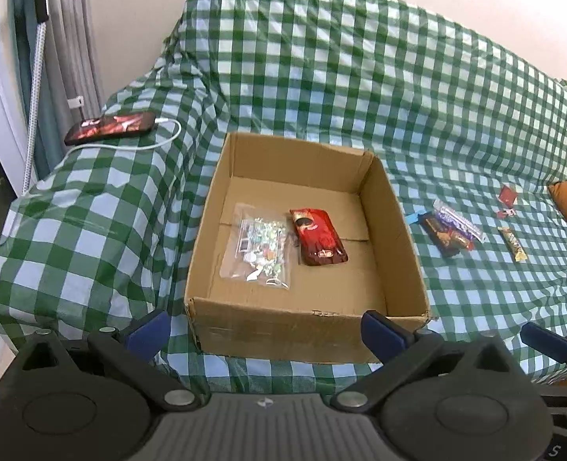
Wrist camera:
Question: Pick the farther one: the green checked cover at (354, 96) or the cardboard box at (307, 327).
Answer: The green checked cover

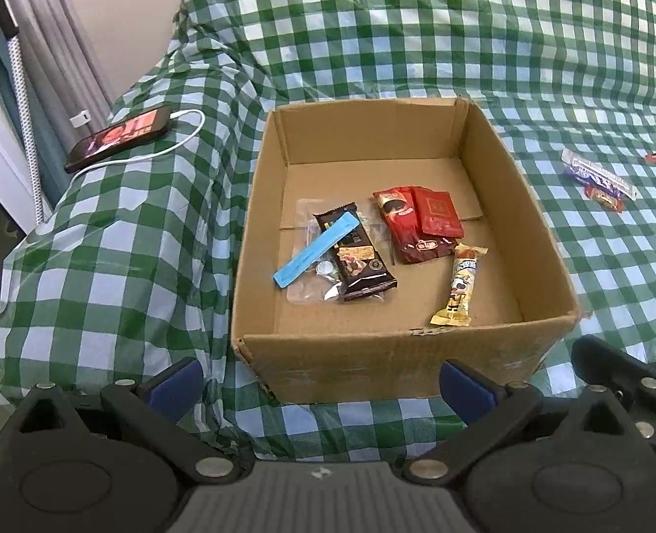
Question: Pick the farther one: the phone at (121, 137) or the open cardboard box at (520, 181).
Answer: The phone

